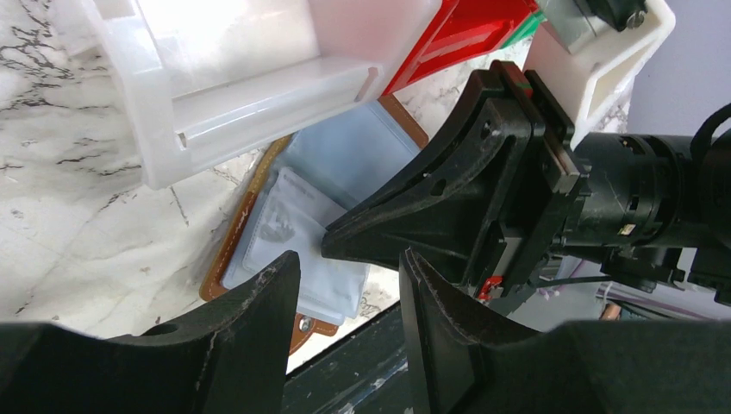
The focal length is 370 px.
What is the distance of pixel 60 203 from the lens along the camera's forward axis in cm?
14.5

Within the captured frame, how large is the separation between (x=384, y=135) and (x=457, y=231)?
9.3cm

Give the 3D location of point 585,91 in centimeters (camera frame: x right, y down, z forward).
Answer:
(7.6, -4.2, 12.9)

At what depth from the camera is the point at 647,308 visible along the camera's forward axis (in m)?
0.699

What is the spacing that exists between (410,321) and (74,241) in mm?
140

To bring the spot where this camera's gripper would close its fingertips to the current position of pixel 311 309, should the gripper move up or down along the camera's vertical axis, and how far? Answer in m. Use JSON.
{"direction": "down", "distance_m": 0.038}

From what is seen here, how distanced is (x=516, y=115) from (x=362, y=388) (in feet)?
0.832

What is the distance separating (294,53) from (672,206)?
0.193 m

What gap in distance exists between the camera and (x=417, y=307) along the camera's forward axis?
104 millimetres

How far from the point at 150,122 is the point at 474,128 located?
11.7 centimetres

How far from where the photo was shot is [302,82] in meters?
0.160

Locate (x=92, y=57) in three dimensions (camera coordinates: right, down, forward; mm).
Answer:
(-106, -59, 141)

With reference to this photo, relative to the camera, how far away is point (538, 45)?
0.504ft

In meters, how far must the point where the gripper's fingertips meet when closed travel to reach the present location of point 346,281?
0.090

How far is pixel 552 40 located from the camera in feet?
0.470

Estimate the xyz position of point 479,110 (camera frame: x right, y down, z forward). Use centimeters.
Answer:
(4.8, -4.4, 16.2)

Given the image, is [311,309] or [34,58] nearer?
[34,58]

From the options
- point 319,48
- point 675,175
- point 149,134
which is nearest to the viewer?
point 149,134

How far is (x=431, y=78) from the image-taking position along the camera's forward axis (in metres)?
0.272

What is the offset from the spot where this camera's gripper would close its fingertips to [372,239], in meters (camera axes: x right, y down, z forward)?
(0.009, -0.004, 0.049)

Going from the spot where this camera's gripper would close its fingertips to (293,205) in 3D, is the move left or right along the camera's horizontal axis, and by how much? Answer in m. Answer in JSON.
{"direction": "left", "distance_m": 0.034}

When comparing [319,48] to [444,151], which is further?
[319,48]

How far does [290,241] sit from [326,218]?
0.027 meters

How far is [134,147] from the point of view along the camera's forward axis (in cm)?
15.7

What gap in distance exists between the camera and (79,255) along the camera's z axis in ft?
0.503

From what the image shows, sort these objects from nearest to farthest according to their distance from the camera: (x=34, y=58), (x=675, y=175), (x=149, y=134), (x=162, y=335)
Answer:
1. (x=162, y=335)
2. (x=149, y=134)
3. (x=34, y=58)
4. (x=675, y=175)

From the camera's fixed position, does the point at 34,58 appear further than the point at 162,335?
Yes
